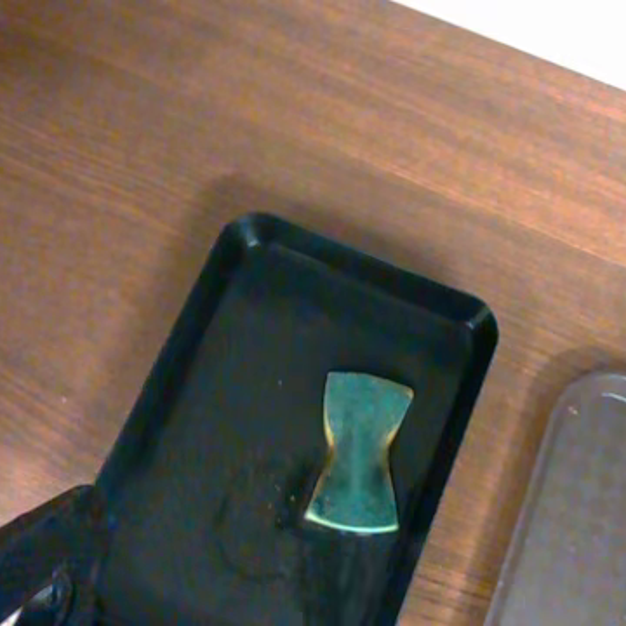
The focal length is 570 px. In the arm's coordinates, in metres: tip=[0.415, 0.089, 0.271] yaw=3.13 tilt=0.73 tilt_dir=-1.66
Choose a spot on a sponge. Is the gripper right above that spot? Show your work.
Sponge: at (360, 454)
Where the gripper would land: (355, 483)
Offset right in the image ~ 0.004 m
Offset up in the image ~ 0.017 m
Image right, in the arm's axes = (cos(yaw), sin(yaw)) = (cos(3.13), sin(3.13)) = (-1.000, 0.012)
Image up, in the arm's axes = (-sin(yaw), cos(yaw)) = (-0.012, -1.000)
Move = offset right * image right + offset up * image up = 0.004 * (-1.000, 0.012) + 0.017 * (-0.012, -1.000) = (-0.004, -0.017) m
Target = tip + move = (0.415, 0.089) + (-0.004, -0.017) = (0.411, 0.072) m
Distance to move = sqrt((-0.004)**2 + (-0.017)**2) = 0.017 m
Lined up (within 0.02 m)? 0.017 < 0.02, so yes
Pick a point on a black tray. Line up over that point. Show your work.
Black tray: at (179, 400)
Where the gripper would land: (355, 483)
Offset right in the image ~ -0.116 m
Offset up in the image ~ 0.051 m
Image right, in the arm's axes = (cos(yaw), sin(yaw)) = (cos(3.13), sin(3.13)) = (-1.000, 0.012)
Image up, in the arm's axes = (-sin(yaw), cos(yaw)) = (-0.012, -1.000)
Move = offset right * image right + offset up * image up = -0.116 * (-1.000, 0.012) + 0.051 * (-0.012, -1.000) = (0.115, -0.052) m
Target = tip + move = (0.415, 0.089) + (0.115, -0.052) = (0.530, 0.037) m
Distance to move = sqrt(0.115**2 + (-0.052)**2) = 0.126 m
Lined up to begin with (within 0.02 m)? 0.126 >= 0.02, so no
